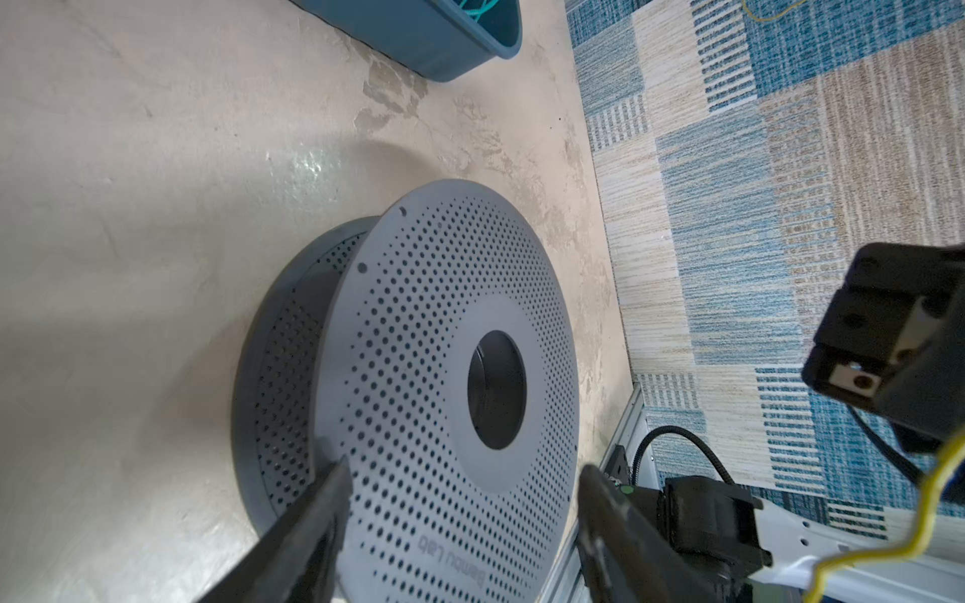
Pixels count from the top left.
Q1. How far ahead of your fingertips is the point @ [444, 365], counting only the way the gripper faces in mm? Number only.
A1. 51

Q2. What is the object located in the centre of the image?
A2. It is an empty grey spool with perforated circular sides.

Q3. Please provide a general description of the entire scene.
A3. The photograph shows a grey perforated reel on a shiny, light-coloured table, with part of a blue container near the top edge. A blue, white and beige patchwork-patterned surface lies beyond the table on the right. Dark gripper fingers appear at the bottom, and other robotic equipment with black and yellow cables is visible on the right.

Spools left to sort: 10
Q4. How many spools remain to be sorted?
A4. 10 spools

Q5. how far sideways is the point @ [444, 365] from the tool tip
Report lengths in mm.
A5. left 7

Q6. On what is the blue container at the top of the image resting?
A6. The blue container is resting on the pale, glossy tabletop.

